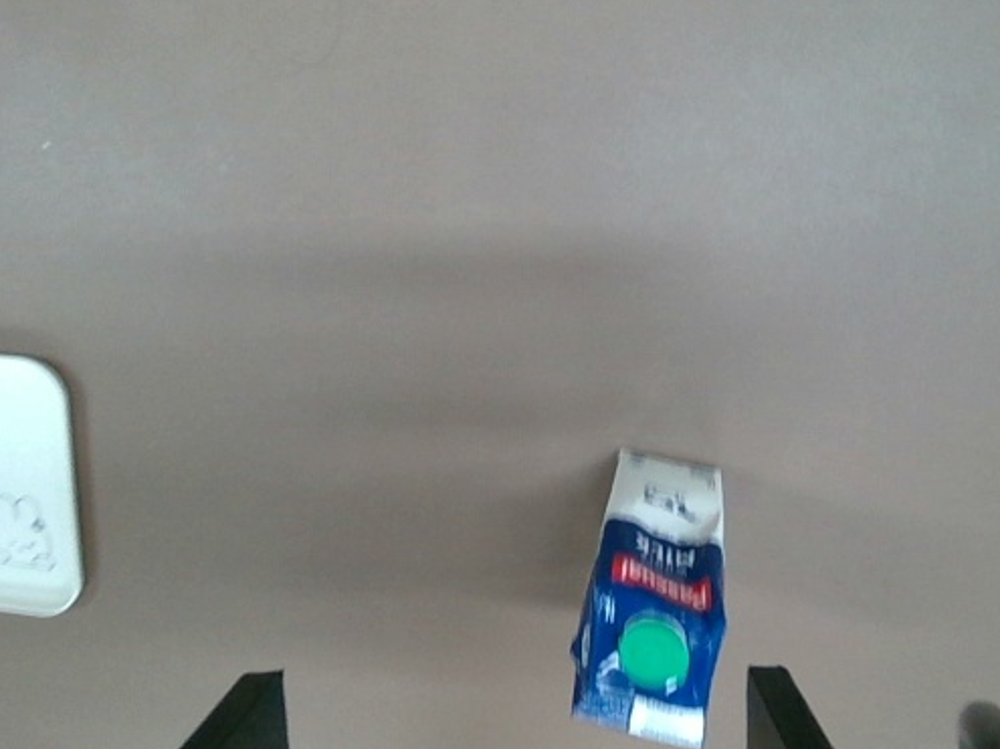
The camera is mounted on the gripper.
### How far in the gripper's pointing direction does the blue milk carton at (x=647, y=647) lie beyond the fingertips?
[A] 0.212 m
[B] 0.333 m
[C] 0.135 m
[A] 0.212 m

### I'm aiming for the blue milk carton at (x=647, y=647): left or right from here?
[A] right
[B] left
[A] right

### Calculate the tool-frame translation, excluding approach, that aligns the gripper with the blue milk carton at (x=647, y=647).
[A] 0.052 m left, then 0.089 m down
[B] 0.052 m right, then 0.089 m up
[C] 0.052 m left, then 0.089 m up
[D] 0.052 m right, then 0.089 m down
[D] 0.052 m right, then 0.089 m down

